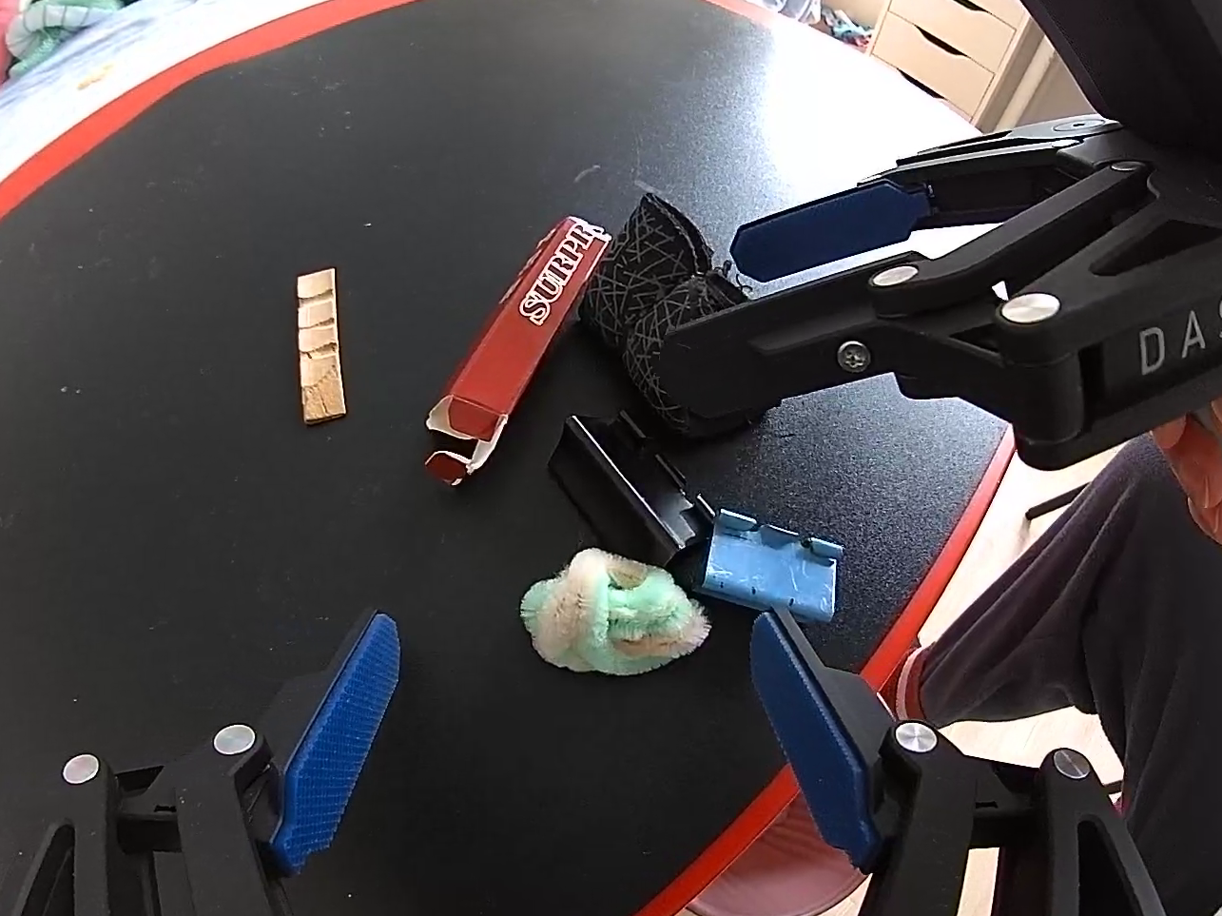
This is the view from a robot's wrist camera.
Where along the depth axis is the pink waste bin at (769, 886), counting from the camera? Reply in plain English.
The camera is separated from the pink waste bin at (769, 886) by 36.7 cm.
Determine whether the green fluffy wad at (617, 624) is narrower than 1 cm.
No
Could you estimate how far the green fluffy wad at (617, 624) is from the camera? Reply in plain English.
The z-distance from the camera to the green fluffy wad at (617, 624) is 11.5 cm.
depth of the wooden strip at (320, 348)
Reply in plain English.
The distance between the lens and the wooden strip at (320, 348) is 15.6 cm.
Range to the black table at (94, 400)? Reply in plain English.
Relative to the camera, the black table at (94, 400) sits at a depth of 14.6 cm.
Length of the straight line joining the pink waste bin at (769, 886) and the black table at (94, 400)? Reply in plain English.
The segment joining the pink waste bin at (769, 886) and the black table at (94, 400) has a length of 52.5 cm.
